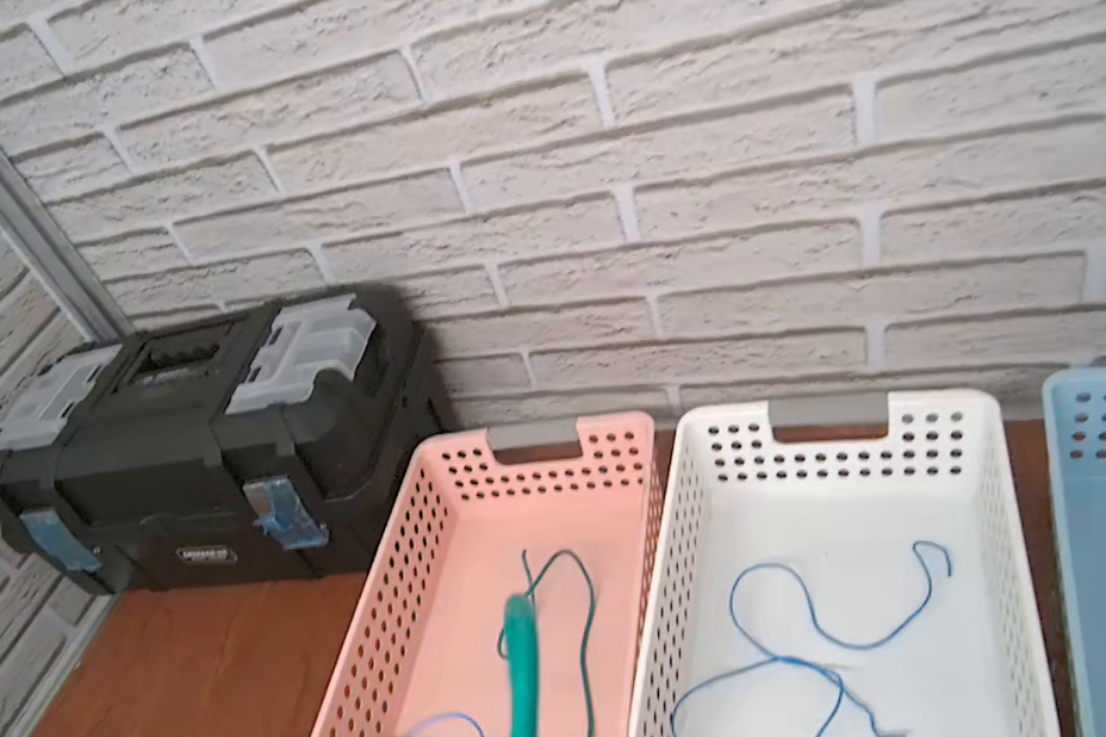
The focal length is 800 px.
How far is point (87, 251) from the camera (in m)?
0.85
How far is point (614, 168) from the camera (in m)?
0.61
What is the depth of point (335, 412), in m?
0.62
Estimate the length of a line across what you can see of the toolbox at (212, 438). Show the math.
Actual size ≈ 23.3 cm
Edge pixels: (192, 323), (237, 582)
Size in pixels = √((237 - 192)² + (582 - 323)²) = 263 px
